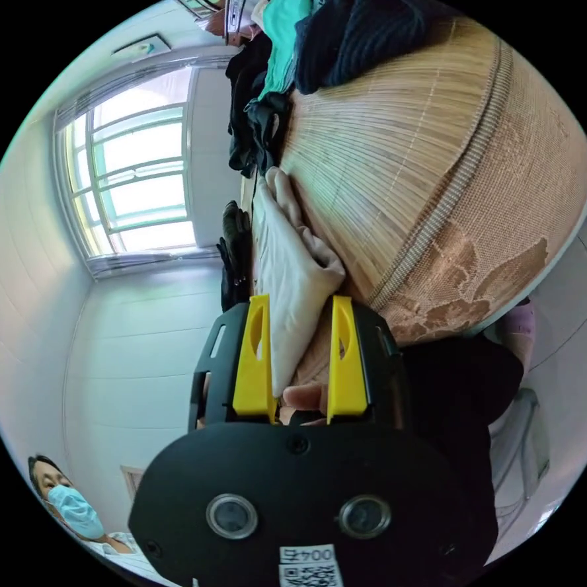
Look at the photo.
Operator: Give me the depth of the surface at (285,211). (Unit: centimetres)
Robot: 29.6
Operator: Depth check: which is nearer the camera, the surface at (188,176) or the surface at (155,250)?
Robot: surface at (188,176)
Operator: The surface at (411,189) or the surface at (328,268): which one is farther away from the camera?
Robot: surface at (328,268)
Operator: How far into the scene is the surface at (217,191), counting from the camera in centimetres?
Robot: 217.9
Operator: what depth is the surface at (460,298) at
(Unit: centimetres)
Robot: 11.7
